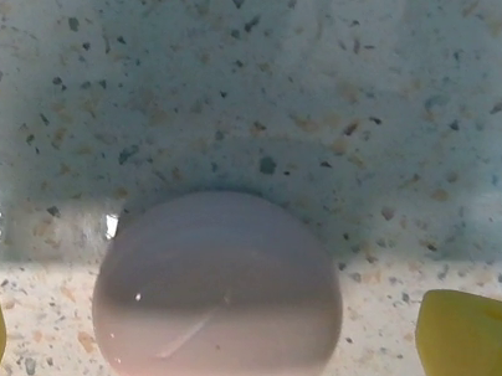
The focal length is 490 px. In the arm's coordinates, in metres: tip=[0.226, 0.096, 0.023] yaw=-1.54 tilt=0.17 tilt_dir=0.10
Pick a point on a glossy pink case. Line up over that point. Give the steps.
Glossy pink case: pixel (219, 303)
Spot straight below the gripper: (209, 314)
Gap right in the picture ≈ 0.002 m
Gap up in the picture ≈ 0.004 m
Picture right, in the arm's axes = (cos(yaw), sin(yaw)) = (cos(-1.54), sin(-1.54)) = (0.031, -1.000)
Picture up, in the arm's axes = (-sin(yaw), cos(yaw)) = (1.000, 0.031)
Move = gap right × picture right + gap up × picture up = 0.002 × (0.031, -1.000) + 0.004 × (1.000, 0.031) = (0.004, -0.002) m
Target = tip + move = (0.226, 0.096) + (0.004, -0.002) = (0.230, 0.094) m
Length of the move = √(0.004² + (-0.002)²) = 0.004 m
Lined up before moving (within 0.02 m)? 0.004 < 0.02, so yes
